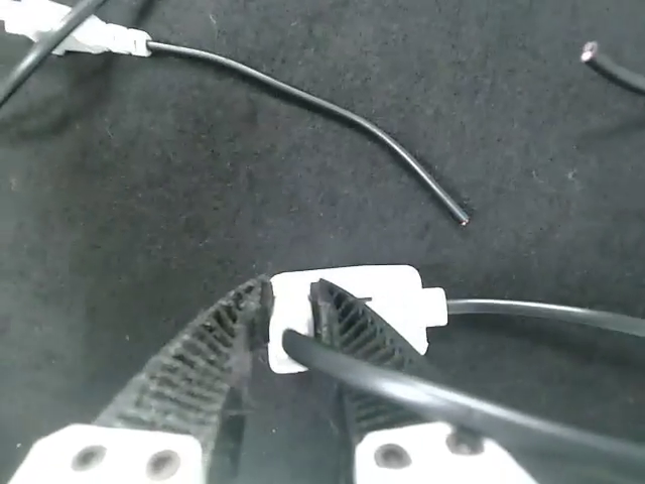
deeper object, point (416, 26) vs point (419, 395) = point (416, 26)
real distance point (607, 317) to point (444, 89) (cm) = 9.2
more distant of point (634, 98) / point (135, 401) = point (634, 98)
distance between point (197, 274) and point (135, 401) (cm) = 7.9
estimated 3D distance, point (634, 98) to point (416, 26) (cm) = 7.5
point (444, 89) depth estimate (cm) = 15.6
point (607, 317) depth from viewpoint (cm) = 14.9
